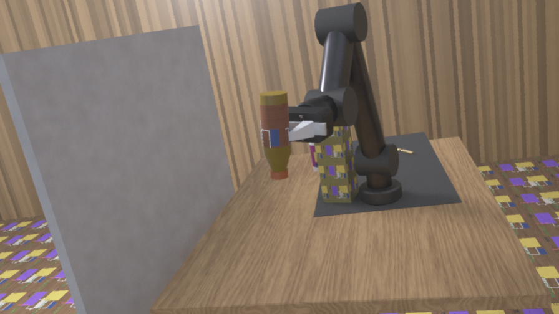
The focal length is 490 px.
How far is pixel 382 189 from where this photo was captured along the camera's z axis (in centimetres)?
116.4

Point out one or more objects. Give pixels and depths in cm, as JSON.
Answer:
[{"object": "box", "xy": [337, 167], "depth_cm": 119.2}, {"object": "bottle", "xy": [276, 132], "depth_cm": 76.3}]

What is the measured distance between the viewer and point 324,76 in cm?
97.2

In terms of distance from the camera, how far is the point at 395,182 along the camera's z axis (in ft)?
3.92

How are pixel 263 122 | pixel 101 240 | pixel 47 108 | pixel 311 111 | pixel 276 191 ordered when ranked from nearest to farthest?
pixel 263 122, pixel 311 111, pixel 47 108, pixel 101 240, pixel 276 191

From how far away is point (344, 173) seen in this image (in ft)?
3.91

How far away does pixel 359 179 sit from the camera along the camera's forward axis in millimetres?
1363

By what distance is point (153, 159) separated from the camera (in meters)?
1.24

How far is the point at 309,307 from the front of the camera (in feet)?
2.74

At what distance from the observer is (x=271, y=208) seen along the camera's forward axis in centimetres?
127.2

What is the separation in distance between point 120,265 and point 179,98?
0.56m

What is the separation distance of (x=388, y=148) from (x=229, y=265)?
45.2 centimetres

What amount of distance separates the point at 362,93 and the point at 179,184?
1.972ft

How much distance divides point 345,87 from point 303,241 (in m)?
0.34

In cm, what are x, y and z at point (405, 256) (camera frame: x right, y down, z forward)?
(23.9, 19.0, 92.0)

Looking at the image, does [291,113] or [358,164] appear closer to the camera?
[291,113]

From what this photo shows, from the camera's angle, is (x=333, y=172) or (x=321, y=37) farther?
(x=333, y=172)

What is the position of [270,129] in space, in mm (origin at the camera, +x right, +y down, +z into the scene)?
(-14, -43, 764)
